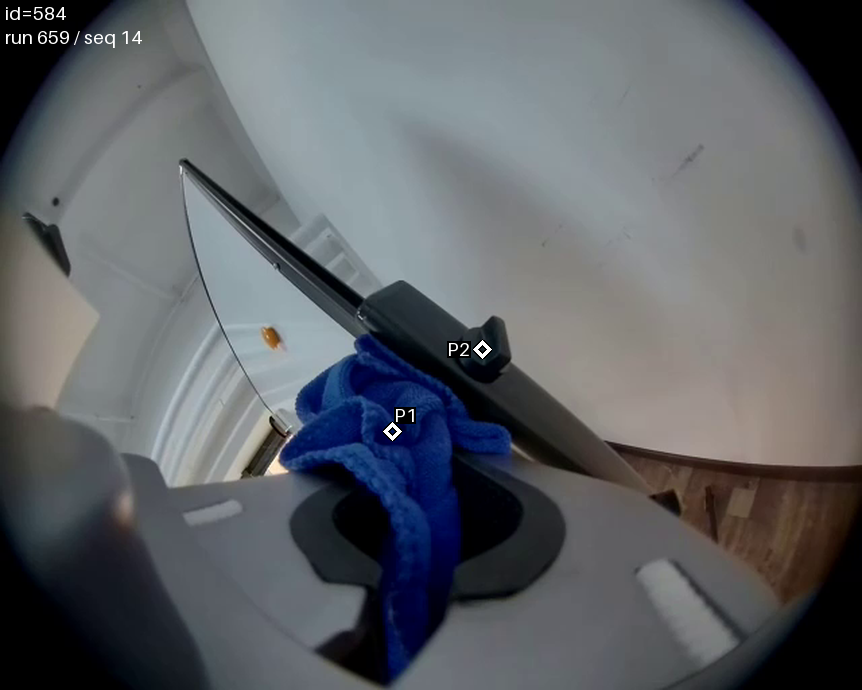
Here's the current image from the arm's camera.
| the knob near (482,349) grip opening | 2.9 centimetres |
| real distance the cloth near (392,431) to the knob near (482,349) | 5.7 centimetres |
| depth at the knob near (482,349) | 9.9 centimetres |
